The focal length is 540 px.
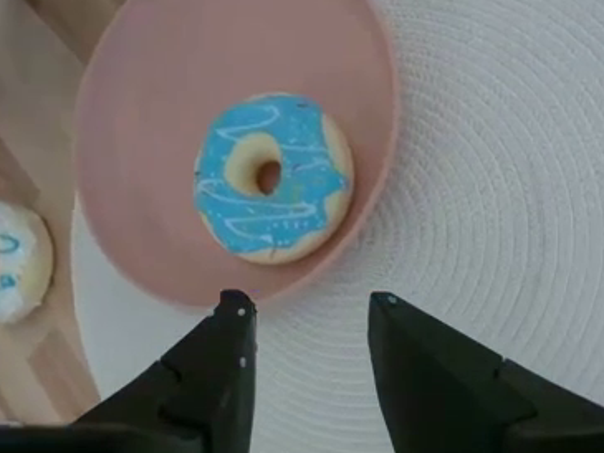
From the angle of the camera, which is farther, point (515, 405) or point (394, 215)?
point (394, 215)

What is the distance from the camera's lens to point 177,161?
306 millimetres

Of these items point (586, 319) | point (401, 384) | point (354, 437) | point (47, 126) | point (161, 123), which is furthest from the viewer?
point (47, 126)

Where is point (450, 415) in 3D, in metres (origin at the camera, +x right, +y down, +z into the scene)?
(0.019, 0.025, 0.072)

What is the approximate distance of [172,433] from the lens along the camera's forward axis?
0.054 meters

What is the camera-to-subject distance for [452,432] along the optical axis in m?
0.072

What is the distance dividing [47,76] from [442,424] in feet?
1.244

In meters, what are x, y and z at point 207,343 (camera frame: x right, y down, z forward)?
(-0.014, 0.018, 0.081)

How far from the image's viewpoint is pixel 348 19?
0.261m

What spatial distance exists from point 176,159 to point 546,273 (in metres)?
0.199

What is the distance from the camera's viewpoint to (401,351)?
88 mm

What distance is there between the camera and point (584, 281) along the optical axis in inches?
9.00

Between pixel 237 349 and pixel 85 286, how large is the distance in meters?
0.288

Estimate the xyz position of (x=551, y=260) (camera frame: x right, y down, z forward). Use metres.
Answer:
(0.104, 0.014, 0.234)

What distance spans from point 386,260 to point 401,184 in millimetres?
37

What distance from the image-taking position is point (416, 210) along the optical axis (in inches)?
10.11

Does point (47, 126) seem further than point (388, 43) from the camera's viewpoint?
Yes

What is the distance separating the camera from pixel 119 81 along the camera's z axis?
31.6cm

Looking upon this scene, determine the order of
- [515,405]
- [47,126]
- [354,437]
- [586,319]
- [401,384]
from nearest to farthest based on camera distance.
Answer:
[515,405] < [401,384] < [586,319] < [354,437] < [47,126]

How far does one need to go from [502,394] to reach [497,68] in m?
0.212

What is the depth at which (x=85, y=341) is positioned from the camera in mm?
332

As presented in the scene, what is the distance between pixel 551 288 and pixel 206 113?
196 millimetres

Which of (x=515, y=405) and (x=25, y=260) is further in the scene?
(x=25, y=260)
